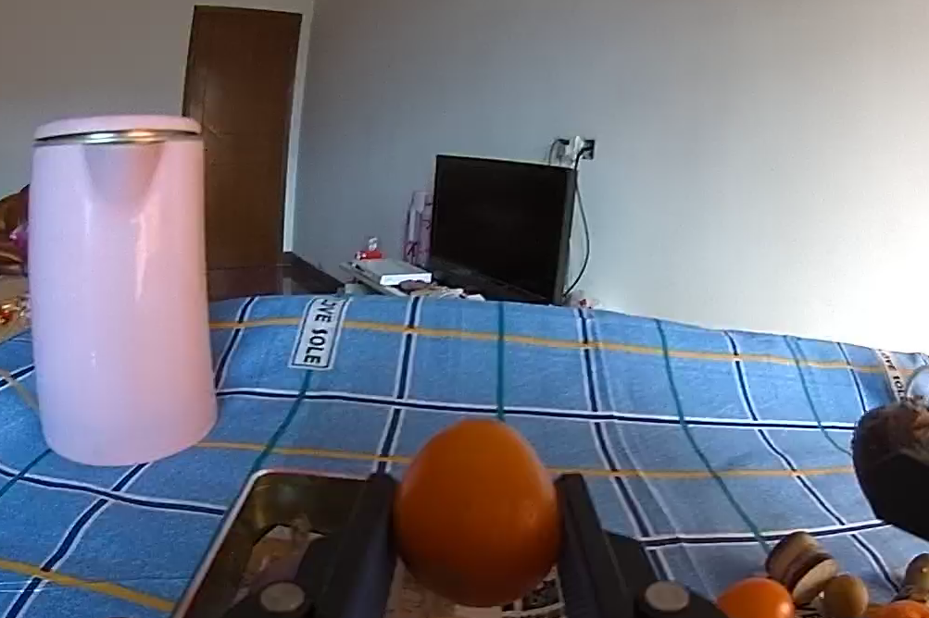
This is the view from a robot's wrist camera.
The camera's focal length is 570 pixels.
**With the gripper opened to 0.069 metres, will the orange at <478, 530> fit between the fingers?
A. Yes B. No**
A

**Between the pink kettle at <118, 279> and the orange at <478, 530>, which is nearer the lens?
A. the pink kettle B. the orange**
B

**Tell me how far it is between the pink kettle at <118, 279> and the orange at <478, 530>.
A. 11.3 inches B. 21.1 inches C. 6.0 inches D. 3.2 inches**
A

